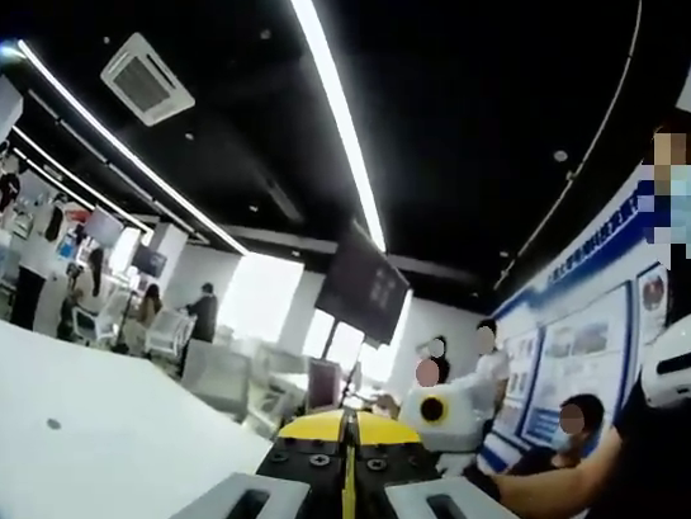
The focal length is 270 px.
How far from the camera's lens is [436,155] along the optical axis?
7.021 feet

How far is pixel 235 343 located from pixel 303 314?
67.97 inches

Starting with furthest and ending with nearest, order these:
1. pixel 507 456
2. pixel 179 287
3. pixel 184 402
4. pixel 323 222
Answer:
1. pixel 179 287
2. pixel 323 222
3. pixel 507 456
4. pixel 184 402

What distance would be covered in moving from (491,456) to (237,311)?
510.1 cm

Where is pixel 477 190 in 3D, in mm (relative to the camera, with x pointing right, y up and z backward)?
(1282, 699, -2356)

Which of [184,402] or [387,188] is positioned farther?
[387,188]

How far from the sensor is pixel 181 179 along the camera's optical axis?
3.417 metres

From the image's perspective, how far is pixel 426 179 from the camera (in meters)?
2.475

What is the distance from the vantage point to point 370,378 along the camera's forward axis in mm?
4257

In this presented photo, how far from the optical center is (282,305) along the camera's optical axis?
5.245m

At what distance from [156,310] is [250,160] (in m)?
2.046

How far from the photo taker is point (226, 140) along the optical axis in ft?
8.123

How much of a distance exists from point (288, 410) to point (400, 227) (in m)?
2.512

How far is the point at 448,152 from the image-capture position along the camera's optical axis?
2.064 metres

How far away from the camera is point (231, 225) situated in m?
4.756

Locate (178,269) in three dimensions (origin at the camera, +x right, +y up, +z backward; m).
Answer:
(-4.139, -0.151, -5.722)

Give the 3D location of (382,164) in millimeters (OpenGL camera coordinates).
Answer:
(347, 922, -2463)

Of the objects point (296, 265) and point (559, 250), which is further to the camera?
point (296, 265)

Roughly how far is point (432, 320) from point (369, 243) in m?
4.041

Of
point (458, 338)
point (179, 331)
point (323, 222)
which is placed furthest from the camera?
point (458, 338)

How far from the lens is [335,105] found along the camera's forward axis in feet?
5.076

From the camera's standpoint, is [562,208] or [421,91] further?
[562,208]

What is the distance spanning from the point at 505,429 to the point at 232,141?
13.245 ft
